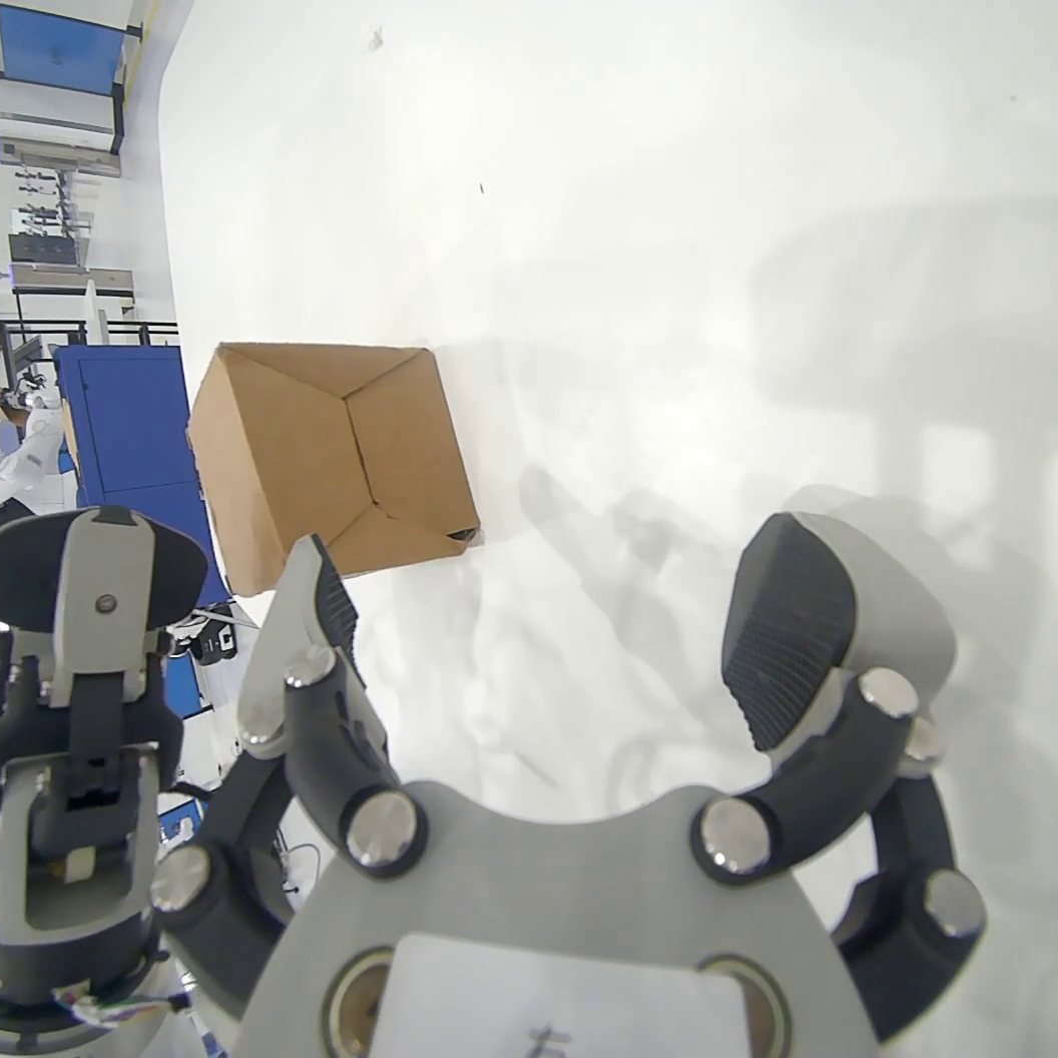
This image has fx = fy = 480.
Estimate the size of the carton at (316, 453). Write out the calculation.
Actual span ≈ 10.5 cm
Opposite edges: (199, 477), (453, 427)
Span in the image = √((453 − 199)² + (477 − 427)²) = 259 px
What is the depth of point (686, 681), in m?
0.15
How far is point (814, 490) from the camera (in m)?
0.11
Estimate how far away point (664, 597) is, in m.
0.15
